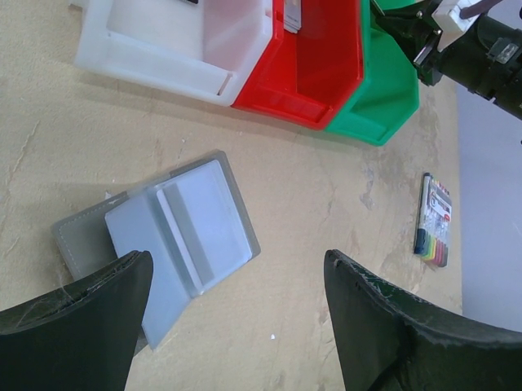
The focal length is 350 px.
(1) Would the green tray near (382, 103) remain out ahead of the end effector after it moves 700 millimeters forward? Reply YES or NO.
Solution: NO
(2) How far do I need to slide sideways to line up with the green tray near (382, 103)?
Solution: 16.4 centimeters right
